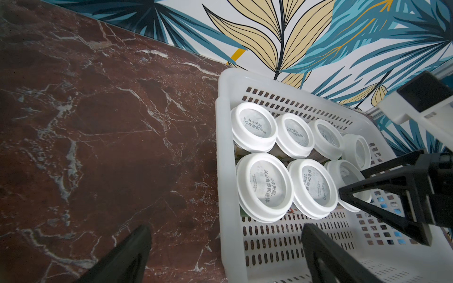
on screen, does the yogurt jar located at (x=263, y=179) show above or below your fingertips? Above
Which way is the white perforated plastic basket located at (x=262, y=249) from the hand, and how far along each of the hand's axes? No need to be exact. Right 2 inches, down 5 inches, forward 3 inches
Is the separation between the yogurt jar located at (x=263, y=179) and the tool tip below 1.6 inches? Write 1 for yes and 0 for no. 0
